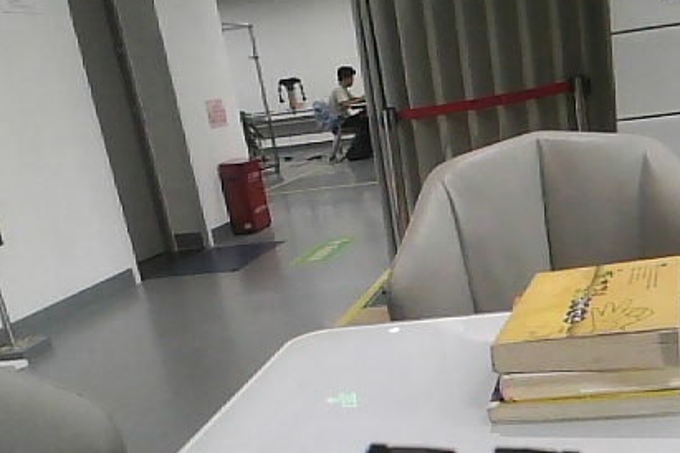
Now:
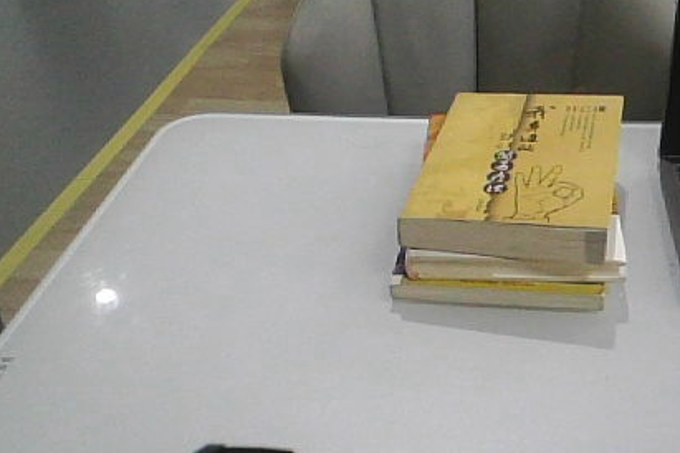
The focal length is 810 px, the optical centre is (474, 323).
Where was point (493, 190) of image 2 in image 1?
[573, 321]
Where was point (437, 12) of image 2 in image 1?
[515, 246]
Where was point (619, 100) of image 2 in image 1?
[678, 258]
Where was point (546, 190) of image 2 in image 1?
[620, 314]
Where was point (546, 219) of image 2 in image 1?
[622, 329]
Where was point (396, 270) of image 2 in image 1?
[493, 398]
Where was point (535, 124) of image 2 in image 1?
[605, 281]
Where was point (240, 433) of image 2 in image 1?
out of view
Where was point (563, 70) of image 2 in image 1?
hidden
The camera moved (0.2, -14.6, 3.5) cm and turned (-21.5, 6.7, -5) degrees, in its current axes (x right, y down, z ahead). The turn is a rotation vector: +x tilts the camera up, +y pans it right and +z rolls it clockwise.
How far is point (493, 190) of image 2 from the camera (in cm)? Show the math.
Same point in image 1: (573, 321)
Lens distortion: small
Without the rotation = (573, 321) rotated by (21.5, -6.7, 5) degrees = (494, 8)
Parallax in y = 8 − 190 = -182 px
Pixels from centre = 8 − 323 = -315 px
Depth = (focal length × move down − pixels from centre × move ahead) / parallax = (810 × (-14.6) − (-315) × 3.5) / (-182) = (-11826 − (-1102.5)) / (-182) = -10723.5 / (-182) = 58.9 cm
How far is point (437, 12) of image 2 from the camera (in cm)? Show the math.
Same point in image 1: (515, 246)
Lens distortion: small
Without the rotation = (515, 246) rotated by (21.5, -6.7, 5) degrees = (440, -88)
Parallax in y = -88 − 12 = -100 px
Pixels from centre = -88 − 323 = -411 px
Depth = (focal length × move down − pixels from centre × move ahead) / parallax = (810 × (-14.6) − (-411) × 3.5) / (-100) = (-11826 − (-1438.5)) / (-100) = -10387.5 / (-100) = 103.9 cm
